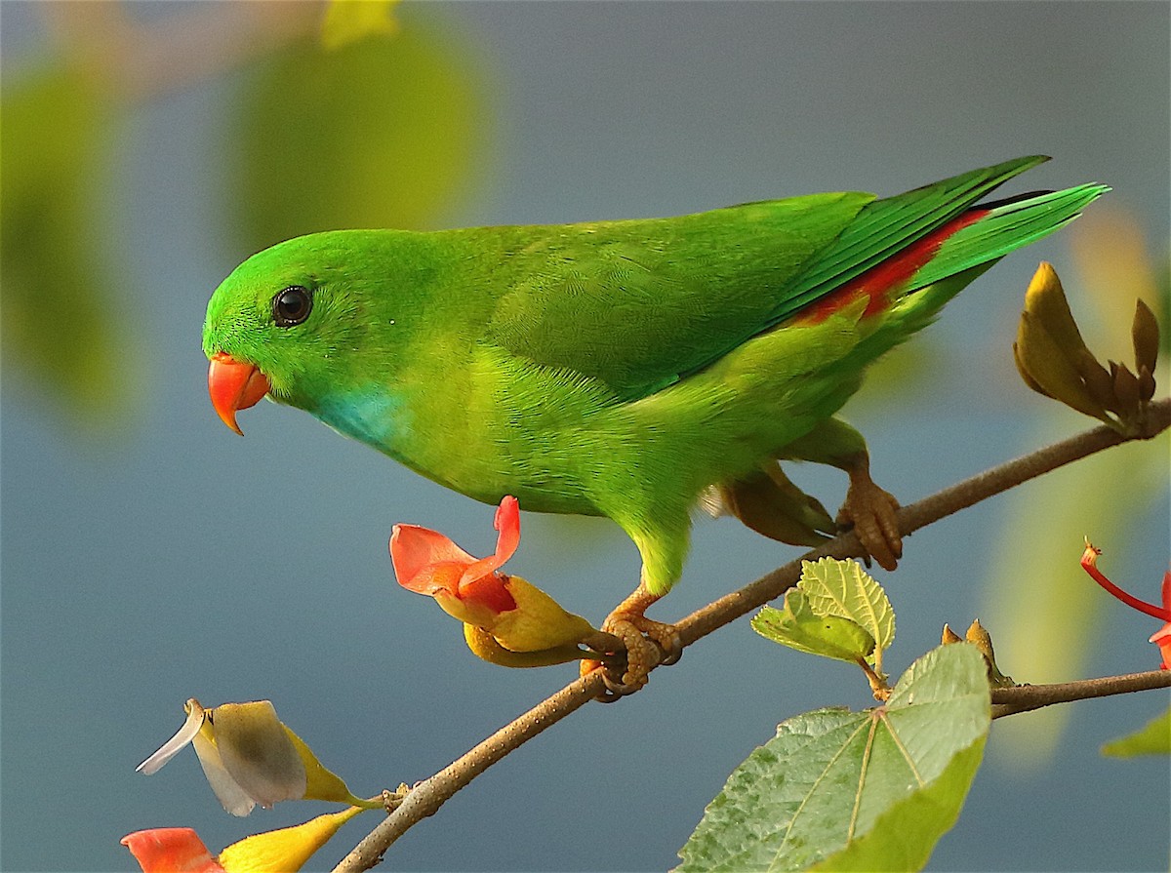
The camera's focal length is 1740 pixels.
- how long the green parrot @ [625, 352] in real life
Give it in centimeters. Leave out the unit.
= 15.3
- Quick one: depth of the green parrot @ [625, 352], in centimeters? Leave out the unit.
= 29.0
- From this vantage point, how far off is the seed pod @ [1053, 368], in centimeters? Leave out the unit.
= 24.6
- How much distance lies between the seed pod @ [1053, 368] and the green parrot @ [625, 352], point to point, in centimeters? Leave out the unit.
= 7.4
